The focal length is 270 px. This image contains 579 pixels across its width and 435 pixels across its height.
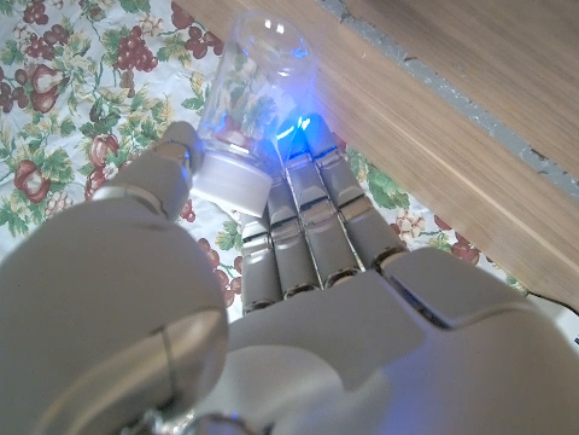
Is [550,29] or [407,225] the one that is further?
[407,225]

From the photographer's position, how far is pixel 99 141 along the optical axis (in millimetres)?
529

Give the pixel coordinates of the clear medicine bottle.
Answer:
(247, 90)

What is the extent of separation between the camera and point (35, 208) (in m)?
0.539

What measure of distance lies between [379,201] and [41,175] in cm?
65.2

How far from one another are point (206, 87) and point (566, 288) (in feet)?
2.003

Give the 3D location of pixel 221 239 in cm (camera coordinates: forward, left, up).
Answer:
(48.0, 12.1, -3.6)

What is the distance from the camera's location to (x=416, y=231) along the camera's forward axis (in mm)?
460

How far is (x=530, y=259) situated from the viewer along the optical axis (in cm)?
34.0

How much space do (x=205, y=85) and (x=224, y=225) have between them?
9.52 inches

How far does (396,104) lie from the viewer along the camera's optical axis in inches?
10.52

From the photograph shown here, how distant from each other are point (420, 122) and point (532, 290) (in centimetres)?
36.3

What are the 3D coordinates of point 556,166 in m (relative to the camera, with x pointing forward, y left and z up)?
(0.189, -0.188, 0.033)

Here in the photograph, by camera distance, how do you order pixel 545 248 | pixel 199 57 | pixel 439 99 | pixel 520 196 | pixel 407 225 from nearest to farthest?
pixel 439 99 < pixel 520 196 < pixel 545 248 < pixel 407 225 < pixel 199 57

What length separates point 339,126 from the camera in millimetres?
432

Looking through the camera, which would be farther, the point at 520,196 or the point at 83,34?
the point at 83,34

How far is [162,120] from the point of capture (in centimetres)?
51.5

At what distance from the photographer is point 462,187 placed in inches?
12.26
